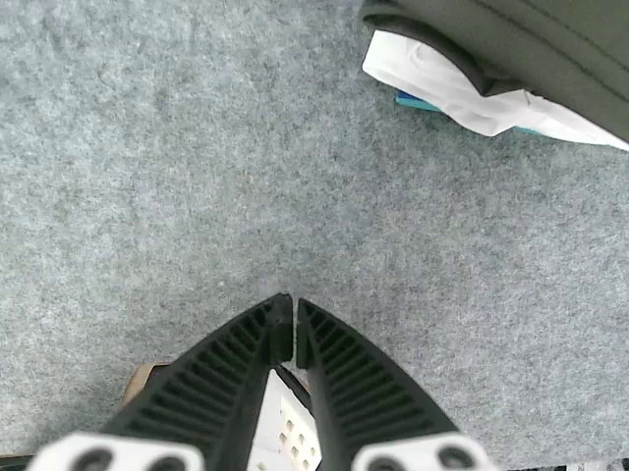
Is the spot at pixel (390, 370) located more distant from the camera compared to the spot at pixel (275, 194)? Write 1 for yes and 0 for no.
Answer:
0
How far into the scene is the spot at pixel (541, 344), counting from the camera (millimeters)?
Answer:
250
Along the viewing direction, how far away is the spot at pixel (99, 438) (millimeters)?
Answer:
73
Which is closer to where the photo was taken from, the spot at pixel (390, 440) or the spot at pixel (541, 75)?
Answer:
spot at pixel (390, 440)
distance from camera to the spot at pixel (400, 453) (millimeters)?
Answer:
73
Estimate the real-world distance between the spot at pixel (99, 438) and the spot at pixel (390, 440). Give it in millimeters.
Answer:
50
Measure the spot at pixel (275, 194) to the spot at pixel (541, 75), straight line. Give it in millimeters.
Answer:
127
